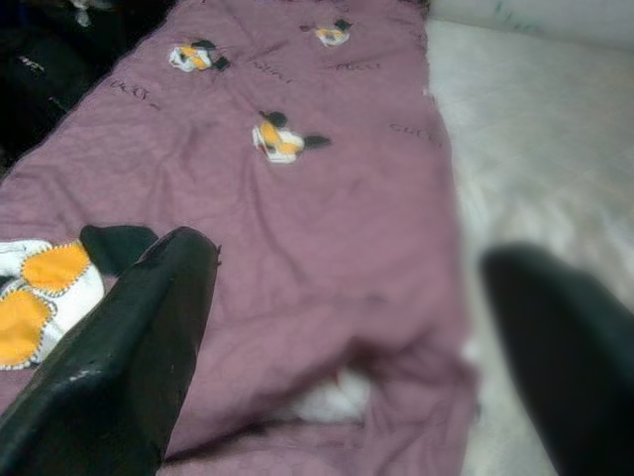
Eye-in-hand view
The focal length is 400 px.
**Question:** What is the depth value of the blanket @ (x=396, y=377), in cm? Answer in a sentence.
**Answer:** Relative to the camera, the blanket @ (x=396, y=377) sits at a depth of 35.5 centimetres.

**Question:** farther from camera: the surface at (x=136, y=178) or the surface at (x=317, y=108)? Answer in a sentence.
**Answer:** Comparing how far the surface at (x=136, y=178) and the surface at (x=317, y=108) are from the camera, the farther is the surface at (x=317, y=108).

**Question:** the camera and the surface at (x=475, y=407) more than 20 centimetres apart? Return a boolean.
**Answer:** true

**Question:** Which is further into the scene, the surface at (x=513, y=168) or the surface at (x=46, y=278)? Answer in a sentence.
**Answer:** Of the pair the surface at (x=513, y=168) and the surface at (x=46, y=278), the one farther out is the surface at (x=513, y=168).

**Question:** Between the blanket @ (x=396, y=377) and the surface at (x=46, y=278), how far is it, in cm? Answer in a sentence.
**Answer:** Measured in 3D, the distance from the surface at (x=46, y=278) to the blanket @ (x=396, y=377) is 37.0 centimetres.

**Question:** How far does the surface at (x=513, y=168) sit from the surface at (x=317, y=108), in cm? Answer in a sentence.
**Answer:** In the real scene, the surface at (x=317, y=108) and the surface at (x=513, y=168) are separated by 36.3 centimetres, point to point.

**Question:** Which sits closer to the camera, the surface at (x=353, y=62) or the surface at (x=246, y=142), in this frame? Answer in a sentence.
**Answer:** Between the surface at (x=353, y=62) and the surface at (x=246, y=142), the one that comes first in depth is the surface at (x=246, y=142).

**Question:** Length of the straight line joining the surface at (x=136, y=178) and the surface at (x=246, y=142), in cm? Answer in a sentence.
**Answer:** The surface at (x=136, y=178) and the surface at (x=246, y=142) are 17.3 centimetres apart.

